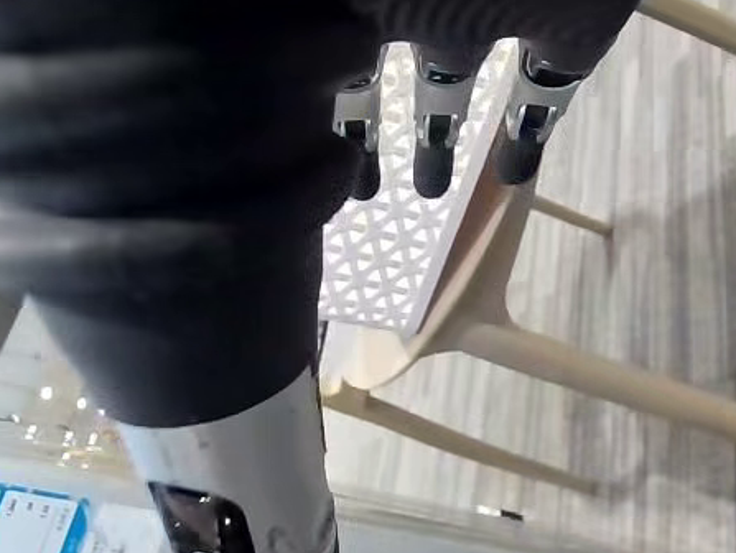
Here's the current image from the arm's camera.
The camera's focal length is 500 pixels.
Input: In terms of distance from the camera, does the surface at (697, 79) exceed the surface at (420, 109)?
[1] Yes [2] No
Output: 1
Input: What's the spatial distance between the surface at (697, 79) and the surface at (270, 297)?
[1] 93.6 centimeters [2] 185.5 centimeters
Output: 1
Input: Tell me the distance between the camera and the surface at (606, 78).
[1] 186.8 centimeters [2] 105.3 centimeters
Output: 2
